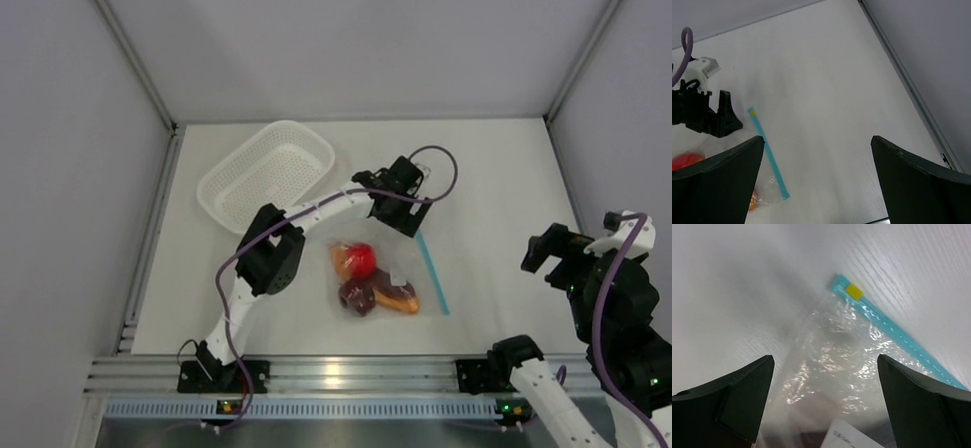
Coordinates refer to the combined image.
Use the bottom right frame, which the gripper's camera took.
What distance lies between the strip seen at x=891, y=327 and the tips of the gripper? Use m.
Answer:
0.075 metres
